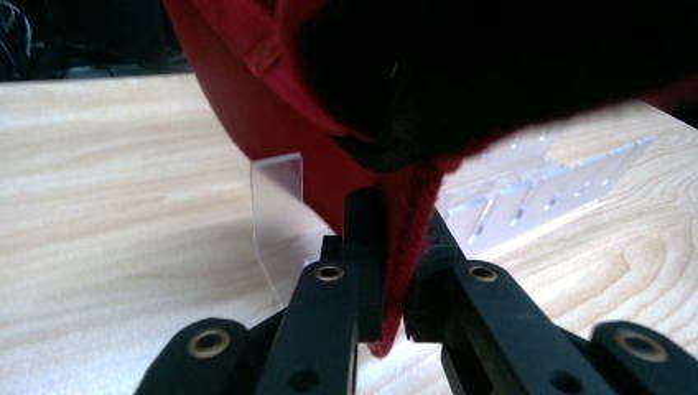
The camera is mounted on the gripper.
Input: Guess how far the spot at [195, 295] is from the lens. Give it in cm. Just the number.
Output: 19.3
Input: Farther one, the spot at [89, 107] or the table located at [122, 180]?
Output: spot at [89, 107]
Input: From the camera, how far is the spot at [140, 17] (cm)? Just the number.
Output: 124.5
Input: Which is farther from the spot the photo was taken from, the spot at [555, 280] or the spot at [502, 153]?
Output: spot at [502, 153]
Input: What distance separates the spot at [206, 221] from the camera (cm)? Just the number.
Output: 23.0
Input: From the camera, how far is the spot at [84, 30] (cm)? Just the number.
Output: 136.8
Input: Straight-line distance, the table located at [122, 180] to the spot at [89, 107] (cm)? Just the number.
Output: 10.1
